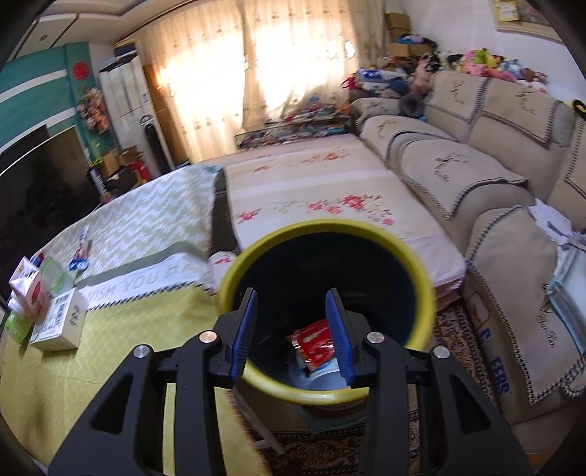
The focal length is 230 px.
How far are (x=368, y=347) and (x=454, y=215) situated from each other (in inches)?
36.15

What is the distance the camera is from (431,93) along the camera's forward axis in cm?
138.4

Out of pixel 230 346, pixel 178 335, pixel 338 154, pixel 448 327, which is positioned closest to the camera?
pixel 230 346

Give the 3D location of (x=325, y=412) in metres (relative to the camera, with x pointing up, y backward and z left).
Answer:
(-0.359, -0.361, -0.071)

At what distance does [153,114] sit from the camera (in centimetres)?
187.4

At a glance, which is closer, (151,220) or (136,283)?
(136,283)

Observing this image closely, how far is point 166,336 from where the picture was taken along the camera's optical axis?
0.16 metres

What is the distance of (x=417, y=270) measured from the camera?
21.5 centimetres

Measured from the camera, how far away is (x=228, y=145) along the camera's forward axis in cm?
257.3

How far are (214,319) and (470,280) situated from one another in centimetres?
91.4

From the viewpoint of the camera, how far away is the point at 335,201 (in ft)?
3.97

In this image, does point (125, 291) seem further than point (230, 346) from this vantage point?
Yes

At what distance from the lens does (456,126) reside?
3.737 feet

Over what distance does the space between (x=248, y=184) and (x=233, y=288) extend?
1.43 m

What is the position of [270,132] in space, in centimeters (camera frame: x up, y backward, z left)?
(119.7, -231.5, 23.2)

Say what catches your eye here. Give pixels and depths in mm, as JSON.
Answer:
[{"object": "red wrapper", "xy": [313, 342], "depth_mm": 314}, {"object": "yellow-rimmed bin", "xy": [326, 394], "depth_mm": 142}]

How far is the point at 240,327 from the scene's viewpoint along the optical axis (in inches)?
3.43

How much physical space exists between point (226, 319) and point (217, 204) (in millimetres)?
417
